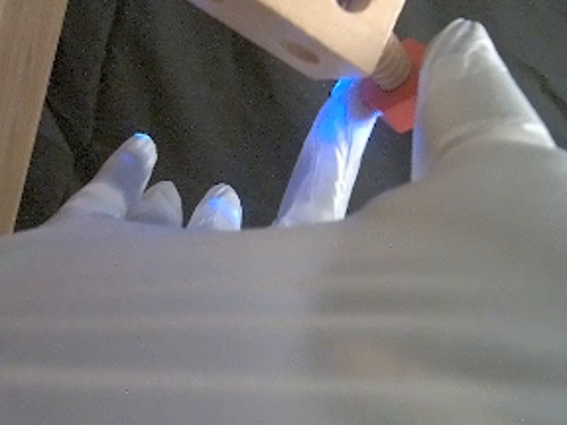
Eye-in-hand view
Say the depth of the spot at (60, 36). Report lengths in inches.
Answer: 18.2
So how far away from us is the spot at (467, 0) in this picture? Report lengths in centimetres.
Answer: 58.6
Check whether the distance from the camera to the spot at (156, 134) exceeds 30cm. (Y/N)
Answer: Y
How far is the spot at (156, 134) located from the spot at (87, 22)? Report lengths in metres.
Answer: 0.141
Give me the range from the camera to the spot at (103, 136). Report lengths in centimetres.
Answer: 51.7
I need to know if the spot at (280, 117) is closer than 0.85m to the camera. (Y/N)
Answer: Y
